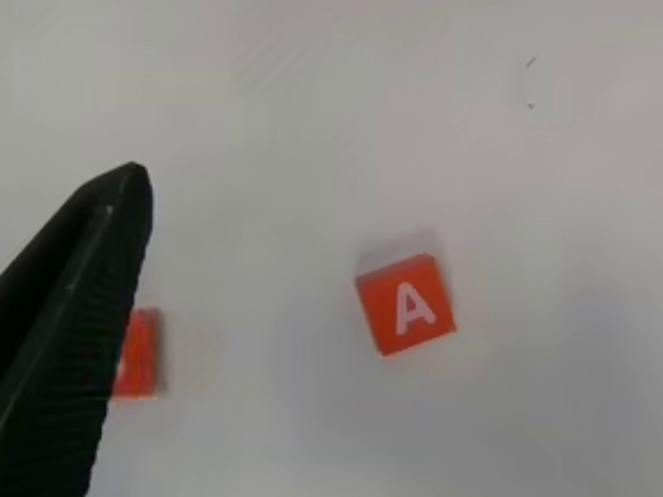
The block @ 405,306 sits 27.5 cm from the camera.
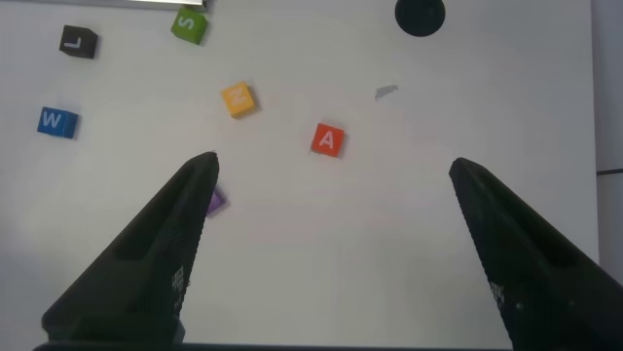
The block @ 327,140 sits 34.3 cm from the camera.
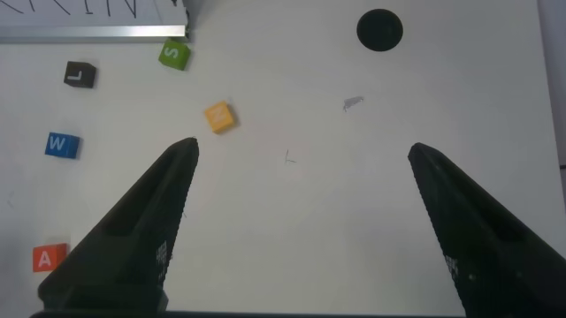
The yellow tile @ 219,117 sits 35.0 cm from the camera.
